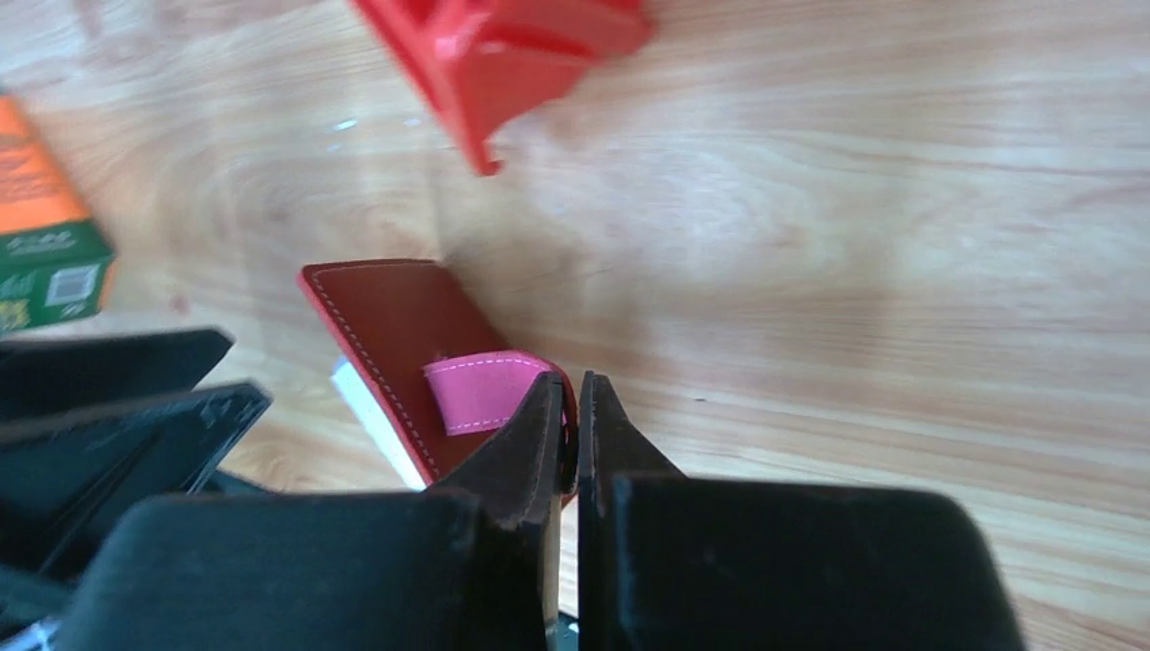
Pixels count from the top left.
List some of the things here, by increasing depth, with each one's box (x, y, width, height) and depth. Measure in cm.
red plastic object: [354, 0, 298, 175]; 12.6 cm
orange and green box: [0, 94, 114, 238]; 35.6 cm

